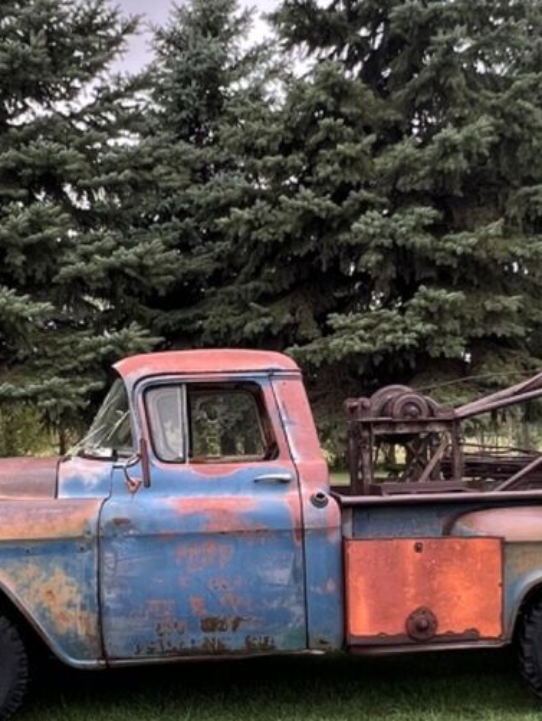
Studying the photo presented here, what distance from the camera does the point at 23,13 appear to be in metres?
10.2

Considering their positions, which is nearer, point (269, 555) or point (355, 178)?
point (269, 555)

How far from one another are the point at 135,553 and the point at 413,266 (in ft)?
20.7

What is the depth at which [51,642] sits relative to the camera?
465cm

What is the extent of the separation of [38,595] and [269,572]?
1.21 meters

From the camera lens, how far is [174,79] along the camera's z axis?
1327 cm

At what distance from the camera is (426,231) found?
9.92 metres

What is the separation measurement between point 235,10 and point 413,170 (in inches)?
211

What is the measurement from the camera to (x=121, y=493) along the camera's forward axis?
4.78 m

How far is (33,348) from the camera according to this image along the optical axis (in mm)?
9391

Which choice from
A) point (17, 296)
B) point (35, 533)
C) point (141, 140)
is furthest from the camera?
point (141, 140)

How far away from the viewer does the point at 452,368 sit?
10212 mm

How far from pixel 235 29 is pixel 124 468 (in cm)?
1051

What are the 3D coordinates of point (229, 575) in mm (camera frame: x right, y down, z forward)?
(-218, 1132, 4671)

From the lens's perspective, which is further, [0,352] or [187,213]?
[187,213]

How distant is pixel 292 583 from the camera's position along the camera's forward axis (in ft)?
15.4

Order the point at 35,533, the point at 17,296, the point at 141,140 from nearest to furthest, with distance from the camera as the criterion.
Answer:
the point at 35,533 → the point at 17,296 → the point at 141,140

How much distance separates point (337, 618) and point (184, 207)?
7460 mm

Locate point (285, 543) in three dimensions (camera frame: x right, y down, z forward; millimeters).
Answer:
(76, 969, 4694)

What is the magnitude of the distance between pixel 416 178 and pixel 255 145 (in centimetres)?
192

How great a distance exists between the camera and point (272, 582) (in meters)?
4.68

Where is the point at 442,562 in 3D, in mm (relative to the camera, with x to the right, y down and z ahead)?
(918, 1090, 4777)

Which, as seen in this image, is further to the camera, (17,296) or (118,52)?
(118,52)
